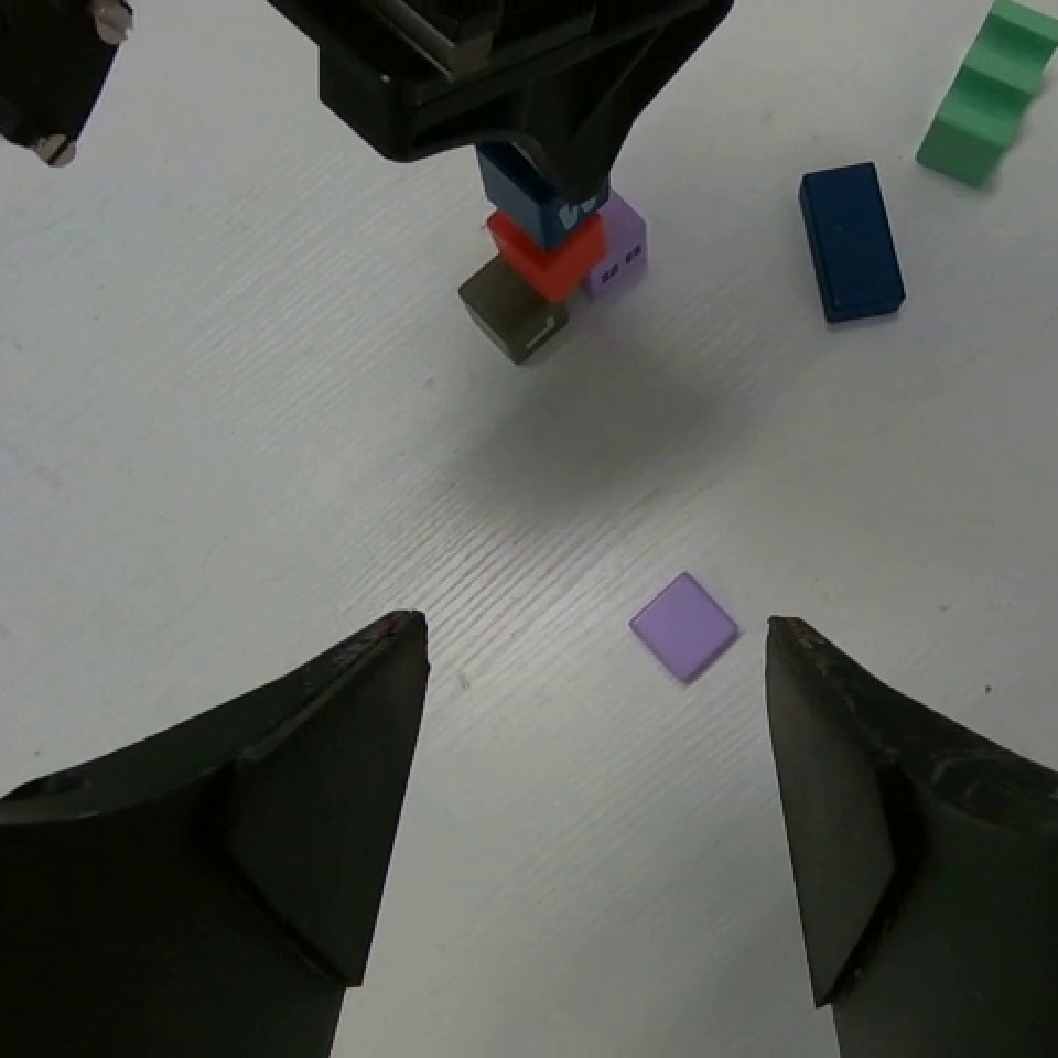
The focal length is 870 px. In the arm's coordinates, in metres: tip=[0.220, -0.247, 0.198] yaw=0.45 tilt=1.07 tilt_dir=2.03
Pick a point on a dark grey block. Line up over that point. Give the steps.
Dark grey block: pixel (510, 309)
Going straight down, the gripper lands at: (615, 670)
Offset right in the image ~ -0.040 m
Offset up in the image ~ 0.134 m
Image right, in the arm's axes = (cos(yaw), sin(yaw)) = (cos(0.45), sin(0.45)) = (0.900, 0.435)
Image up, in the arm's axes = (-sin(yaw), cos(yaw)) = (-0.435, 0.900)
Move = offset right * image right + offset up * image up = -0.040 * (0.900, 0.435) + 0.134 * (-0.435, 0.900) = (-0.094, 0.103) m
Goal = tip + move = (0.220, -0.247) + (-0.094, 0.103) = (0.126, -0.144) m
Length of the move = sqrt((-0.094)**2 + 0.103**2) = 0.139 m
Lined up before the move (within 0.02 m)? 0.139 >= 0.02, so no
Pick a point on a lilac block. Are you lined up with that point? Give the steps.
Lilac block: pixel (679, 627)
Going straight down, the gripper lands at: (615, 670)
Offset right in the image ~ 0.024 m
Offset up in the image ~ 0.016 m
Image right, in the arm's axes = (cos(yaw), sin(yaw)) = (cos(0.45), sin(0.45)) = (0.900, 0.435)
Image up, in the arm's axes = (-sin(yaw), cos(yaw)) = (-0.435, 0.900)
Move = offset right * image right + offset up * image up = 0.024 * (0.900, 0.435) + 0.016 * (-0.435, 0.900) = (0.015, 0.025) m
Goal = tip + move = (0.220, -0.247) + (0.015, 0.025) = (0.235, -0.222) m
Length of the move = sqrt(0.015**2 + 0.025**2) = 0.029 m
Lined up (within 0.02 m)? 0.029 >= 0.02, so no
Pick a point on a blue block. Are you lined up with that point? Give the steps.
Blue block: pixel (843, 203)
Going straight down, the gripper lands at: (615, 670)
Offset right in the image ~ 0.090 m
Offset up in the image ~ 0.183 m
Image right, in the arm's axes = (cos(yaw), sin(yaw)) = (cos(0.45), sin(0.45)) = (0.900, 0.435)
Image up, in the arm's axes = (-sin(yaw), cos(yaw)) = (-0.435, 0.900)
Move = offset right * image right + offset up * image up = 0.090 * (0.900, 0.435) + 0.183 * (-0.435, 0.900) = (0.001, 0.204) m
Goal = tip + move = (0.220, -0.247) + (0.001, 0.204) = (0.221, -0.043) m
Length of the move = sqrt(0.001**2 + 0.204**2) = 0.204 m
Lined up (within 0.02 m)? 0.204 >= 0.02, so no
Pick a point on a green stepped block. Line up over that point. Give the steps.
Green stepped block: pixel (999, 78)
Going straight down, the gripper lands at: (615, 670)
Offset right in the image ~ 0.148 m
Offset up in the image ~ 0.226 m
Image right, in the arm's axes = (cos(yaw), sin(yaw)) = (cos(0.45), sin(0.45)) = (0.900, 0.435)
Image up, in the arm's axes = (-sin(yaw), cos(yaw)) = (-0.435, 0.900)
Move = offset right * image right + offset up * image up = 0.148 * (0.900, 0.435) + 0.226 * (-0.435, 0.900) = (0.035, 0.268) m
Goal = tip + move = (0.220, -0.247) + (0.035, 0.268) = (0.255, 0.021) m
Length of the move = sqrt(0.035**2 + 0.268**2) = 0.270 m
Lined up before the move (within 0.02 m)? 0.270 >= 0.02, so no
